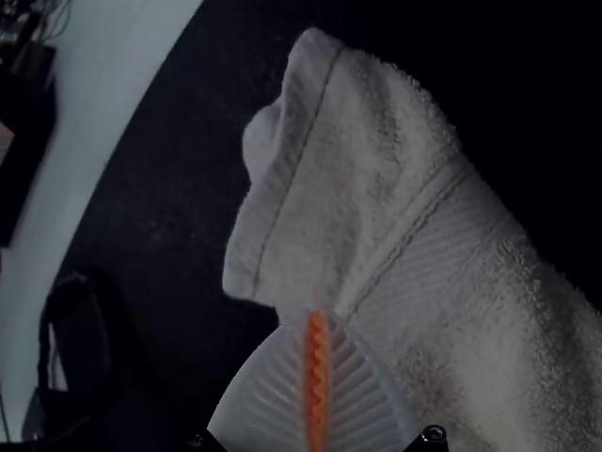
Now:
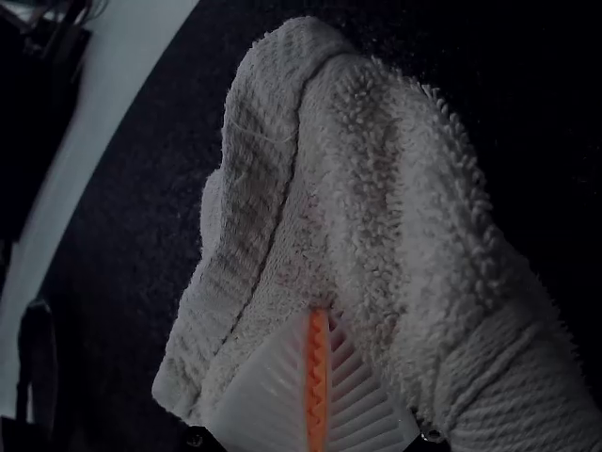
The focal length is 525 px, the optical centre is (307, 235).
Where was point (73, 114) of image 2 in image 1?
[56, 124]
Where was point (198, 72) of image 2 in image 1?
[203, 79]
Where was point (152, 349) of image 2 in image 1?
[199, 275]
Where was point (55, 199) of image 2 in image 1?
[52, 198]
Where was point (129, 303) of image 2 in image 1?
[170, 250]
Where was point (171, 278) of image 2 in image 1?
[209, 222]
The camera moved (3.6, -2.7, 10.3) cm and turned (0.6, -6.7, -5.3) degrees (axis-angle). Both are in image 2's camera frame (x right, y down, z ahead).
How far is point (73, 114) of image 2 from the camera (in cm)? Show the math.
In image 1: (56, 124)
Lens distortion: too large to triangulate
Depth ≈ 62.5 cm
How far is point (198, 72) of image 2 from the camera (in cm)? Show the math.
In image 1: (203, 79)
Lens distortion: too large to triangulate
Depth ≈ 26.3 cm
